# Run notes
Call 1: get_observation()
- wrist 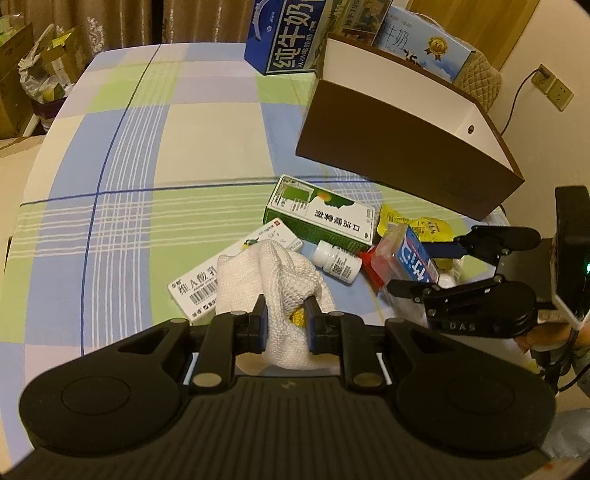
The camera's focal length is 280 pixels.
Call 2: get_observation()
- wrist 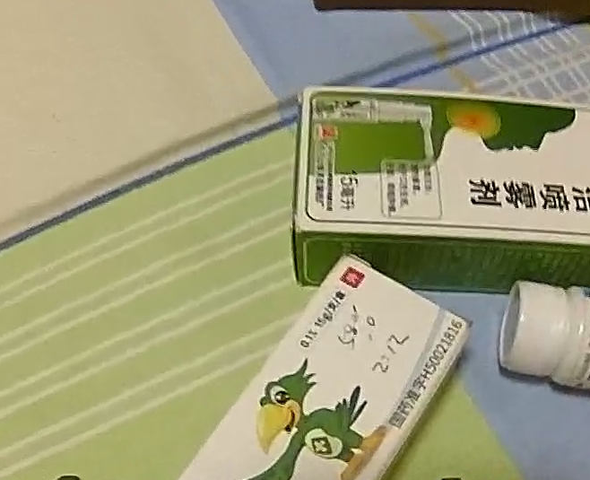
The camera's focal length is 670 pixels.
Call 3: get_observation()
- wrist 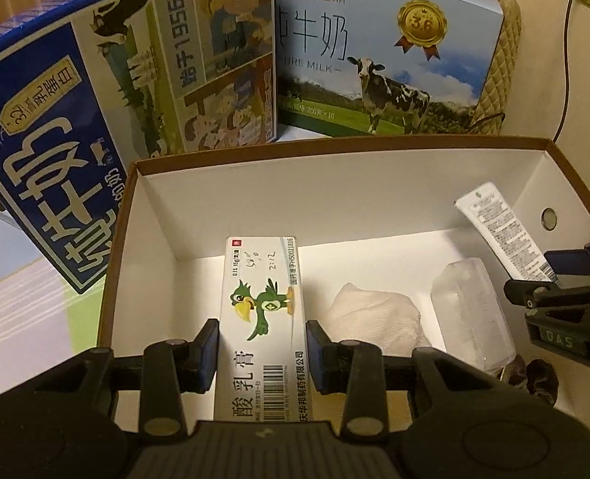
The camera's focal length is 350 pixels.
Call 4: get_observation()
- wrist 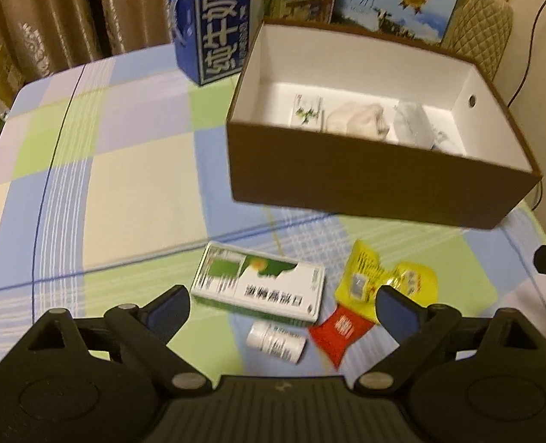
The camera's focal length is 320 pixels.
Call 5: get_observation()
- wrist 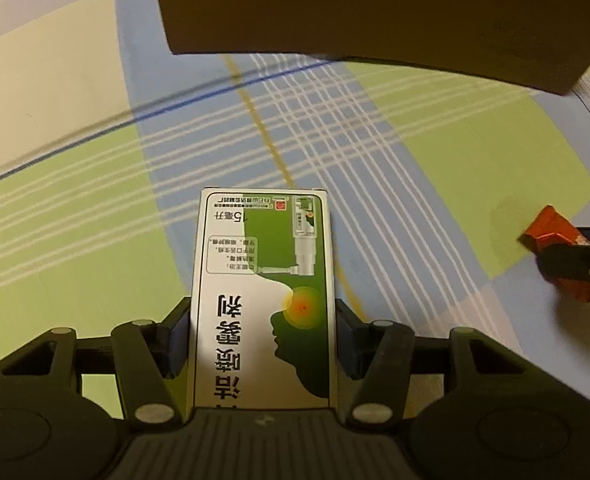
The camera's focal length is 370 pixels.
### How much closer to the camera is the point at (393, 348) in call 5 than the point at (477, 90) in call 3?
19.1 cm.

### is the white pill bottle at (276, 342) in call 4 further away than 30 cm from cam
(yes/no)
No.

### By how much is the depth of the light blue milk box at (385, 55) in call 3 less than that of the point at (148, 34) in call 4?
96.2 cm.

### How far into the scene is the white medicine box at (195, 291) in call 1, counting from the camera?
21.1 cm.

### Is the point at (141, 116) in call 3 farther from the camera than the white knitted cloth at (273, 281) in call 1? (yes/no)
Yes.

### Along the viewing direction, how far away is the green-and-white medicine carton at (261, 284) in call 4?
28.1 cm.

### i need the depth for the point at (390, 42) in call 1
51.2 cm.

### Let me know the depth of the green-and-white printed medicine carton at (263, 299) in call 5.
13.7 cm.

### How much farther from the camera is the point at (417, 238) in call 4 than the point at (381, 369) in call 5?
26.8 cm.

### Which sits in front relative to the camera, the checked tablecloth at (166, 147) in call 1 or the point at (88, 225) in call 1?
The point at (88, 225) in call 1.

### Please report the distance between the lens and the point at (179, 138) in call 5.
20.1 cm.

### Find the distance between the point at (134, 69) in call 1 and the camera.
40.5 cm.

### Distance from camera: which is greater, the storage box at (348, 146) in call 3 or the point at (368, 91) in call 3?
The point at (368, 91) in call 3.

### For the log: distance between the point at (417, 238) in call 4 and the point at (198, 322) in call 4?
25.7 cm.

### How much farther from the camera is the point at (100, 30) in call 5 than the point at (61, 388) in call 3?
15.9 cm.

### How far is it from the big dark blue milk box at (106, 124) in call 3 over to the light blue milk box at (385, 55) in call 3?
25.9 cm.

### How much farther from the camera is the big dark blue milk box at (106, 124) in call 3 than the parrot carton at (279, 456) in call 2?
6.1 cm.

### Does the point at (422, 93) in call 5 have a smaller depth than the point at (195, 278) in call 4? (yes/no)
Yes.

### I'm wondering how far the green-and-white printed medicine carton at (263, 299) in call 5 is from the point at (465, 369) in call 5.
8.0 cm.

